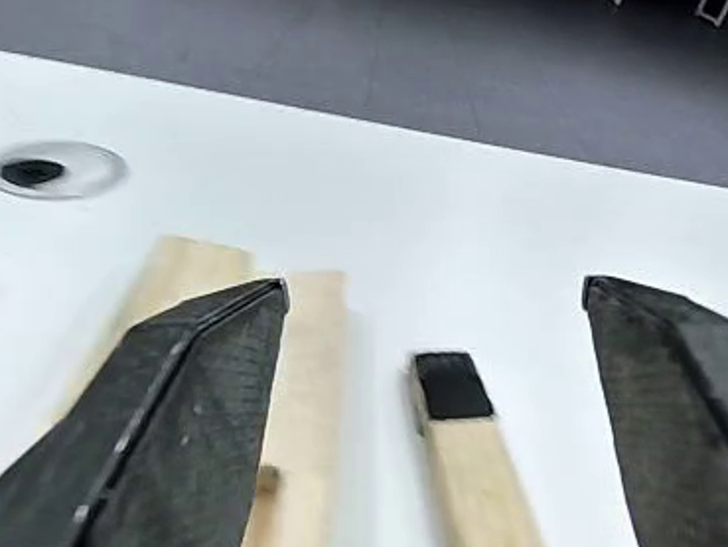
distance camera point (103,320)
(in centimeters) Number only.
22.8

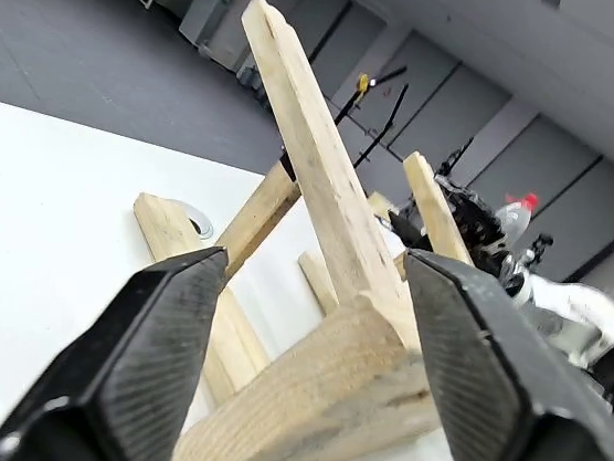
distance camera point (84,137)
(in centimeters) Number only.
35.4

